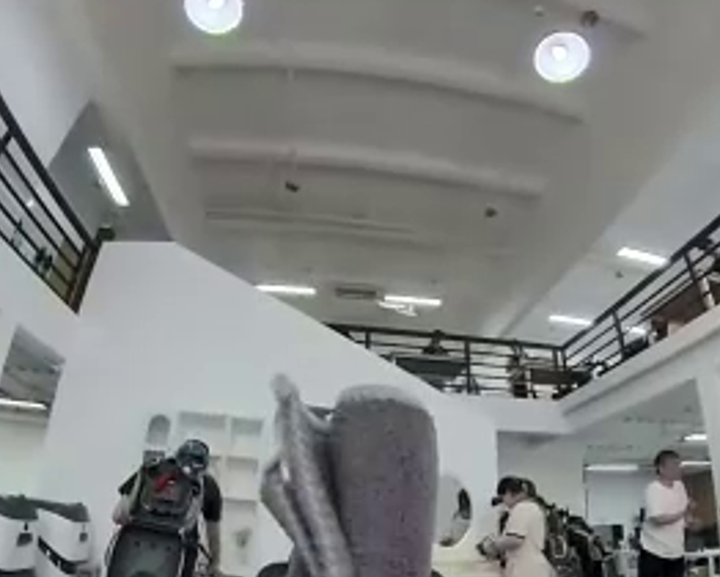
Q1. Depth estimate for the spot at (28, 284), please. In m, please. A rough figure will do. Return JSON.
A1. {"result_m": 2.9}

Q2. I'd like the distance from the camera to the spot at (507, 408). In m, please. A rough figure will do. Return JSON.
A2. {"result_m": 5.1}

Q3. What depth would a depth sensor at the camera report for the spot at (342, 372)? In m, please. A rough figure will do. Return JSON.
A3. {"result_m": 3.5}

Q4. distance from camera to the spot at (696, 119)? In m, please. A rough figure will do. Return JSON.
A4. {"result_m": 4.0}

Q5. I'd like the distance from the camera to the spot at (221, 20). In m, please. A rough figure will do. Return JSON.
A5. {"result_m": 3.5}

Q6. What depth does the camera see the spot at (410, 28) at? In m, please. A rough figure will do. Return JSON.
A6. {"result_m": 4.9}

